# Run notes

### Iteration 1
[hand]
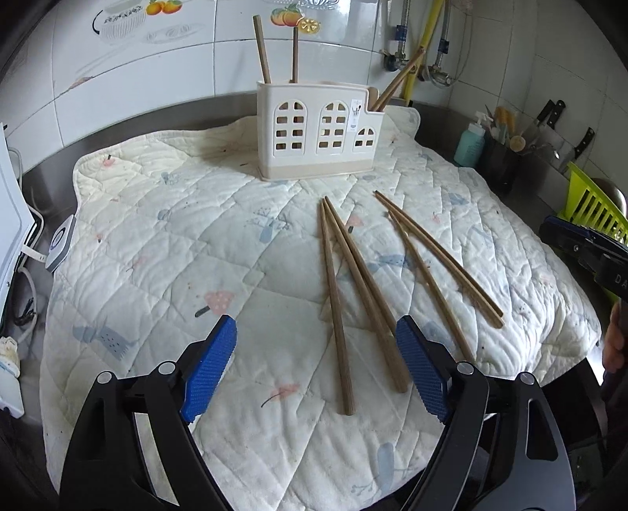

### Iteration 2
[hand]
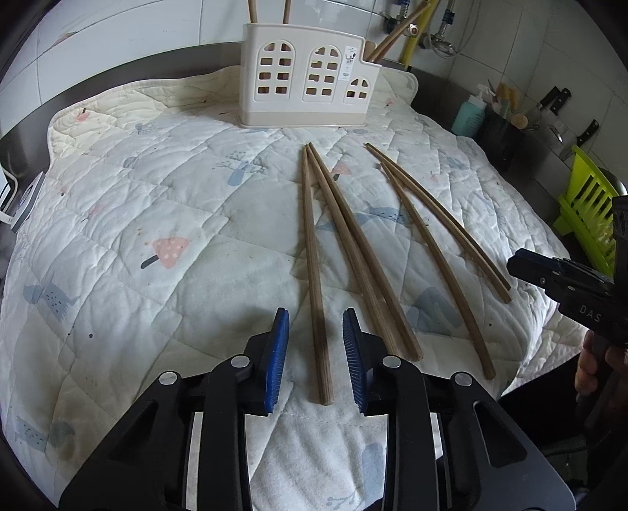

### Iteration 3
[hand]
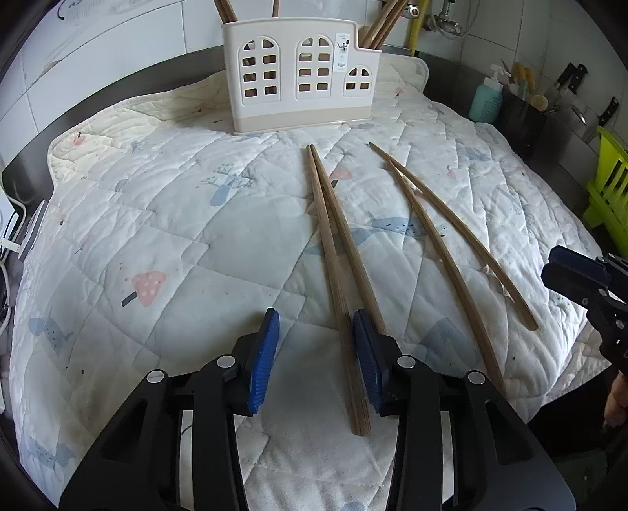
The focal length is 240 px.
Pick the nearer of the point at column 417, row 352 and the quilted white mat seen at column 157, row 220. The point at column 417, row 352.
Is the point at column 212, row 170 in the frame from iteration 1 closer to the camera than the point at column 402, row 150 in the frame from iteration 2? No.
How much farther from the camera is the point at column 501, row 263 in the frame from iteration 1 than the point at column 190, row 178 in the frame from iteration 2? 6 cm.
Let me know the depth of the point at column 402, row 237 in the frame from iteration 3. 16 cm.
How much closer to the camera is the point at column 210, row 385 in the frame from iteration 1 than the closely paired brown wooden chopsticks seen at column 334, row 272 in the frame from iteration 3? 7 cm.
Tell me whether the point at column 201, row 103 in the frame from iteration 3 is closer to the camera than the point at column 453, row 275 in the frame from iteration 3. No.
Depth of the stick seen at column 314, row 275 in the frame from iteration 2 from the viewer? 15 cm.
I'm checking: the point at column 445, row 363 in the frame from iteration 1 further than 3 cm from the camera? Yes.
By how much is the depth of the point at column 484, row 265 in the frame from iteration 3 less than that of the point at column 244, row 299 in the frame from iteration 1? 5 cm.
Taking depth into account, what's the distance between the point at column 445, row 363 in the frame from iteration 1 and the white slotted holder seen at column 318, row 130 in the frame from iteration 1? 31 cm.
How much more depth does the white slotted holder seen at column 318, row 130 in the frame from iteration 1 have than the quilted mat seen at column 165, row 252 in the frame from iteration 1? 8 cm.
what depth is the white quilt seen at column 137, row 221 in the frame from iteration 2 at 15 cm.
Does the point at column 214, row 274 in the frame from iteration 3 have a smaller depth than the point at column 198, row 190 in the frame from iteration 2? Yes.
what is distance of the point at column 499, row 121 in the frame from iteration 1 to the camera 43 cm.
